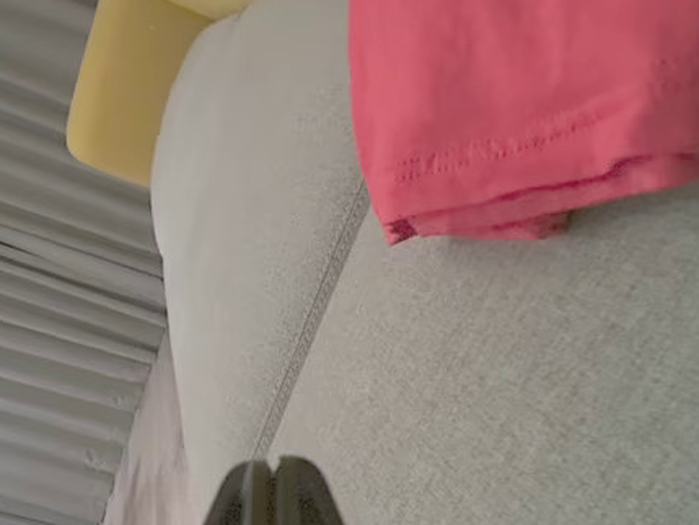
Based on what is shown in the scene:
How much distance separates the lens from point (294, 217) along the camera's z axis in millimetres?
646

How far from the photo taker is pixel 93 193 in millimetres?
3632

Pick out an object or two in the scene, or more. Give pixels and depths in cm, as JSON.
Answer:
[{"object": "garment", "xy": [558, 0], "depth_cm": 19.8}]

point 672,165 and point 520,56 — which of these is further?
point 520,56

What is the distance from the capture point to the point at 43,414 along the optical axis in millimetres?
3785

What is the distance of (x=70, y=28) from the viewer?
348.3 centimetres

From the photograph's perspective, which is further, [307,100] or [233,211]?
[233,211]

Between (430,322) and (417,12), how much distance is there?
0.335ft

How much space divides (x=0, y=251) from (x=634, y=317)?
377.6 centimetres

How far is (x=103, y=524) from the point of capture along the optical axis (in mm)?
3774

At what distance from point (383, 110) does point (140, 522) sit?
2905 mm

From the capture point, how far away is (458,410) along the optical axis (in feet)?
0.81

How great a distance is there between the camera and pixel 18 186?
3553 millimetres

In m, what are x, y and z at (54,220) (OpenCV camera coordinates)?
(-1.336, -0.194, 3.618)

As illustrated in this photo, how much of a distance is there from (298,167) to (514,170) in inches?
18.02

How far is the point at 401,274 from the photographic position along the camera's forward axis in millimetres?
331

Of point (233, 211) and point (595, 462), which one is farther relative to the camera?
point (233, 211)

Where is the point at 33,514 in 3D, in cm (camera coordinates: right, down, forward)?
(-163.4, 127.9, 386.1)
